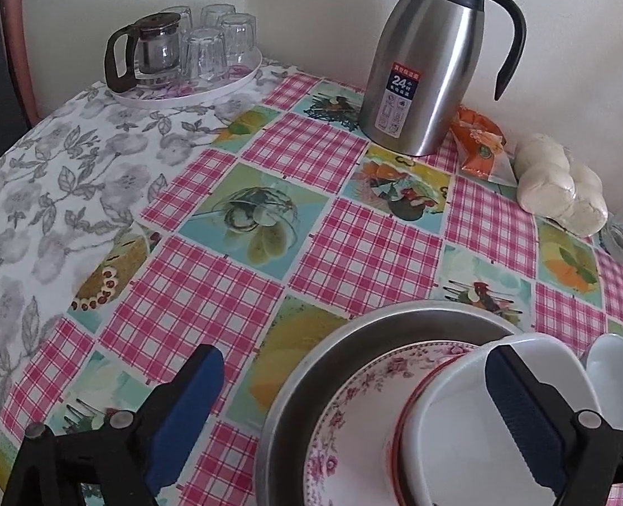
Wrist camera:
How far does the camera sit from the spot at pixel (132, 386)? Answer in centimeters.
22.4 centimetres

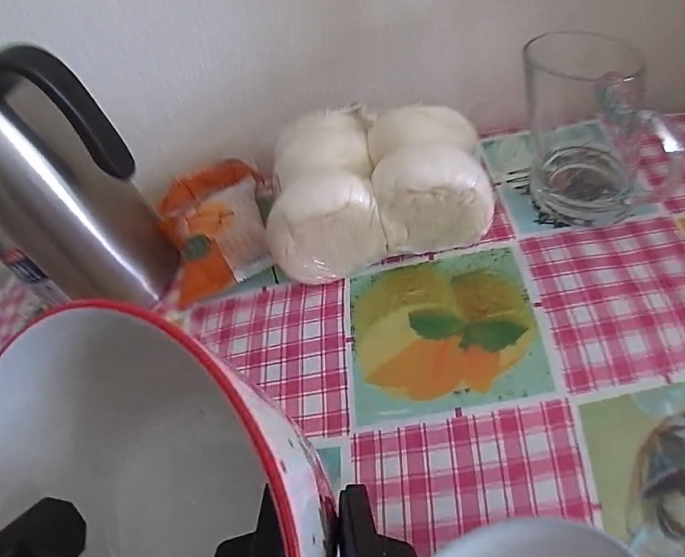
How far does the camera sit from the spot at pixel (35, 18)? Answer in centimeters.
34.0 centimetres

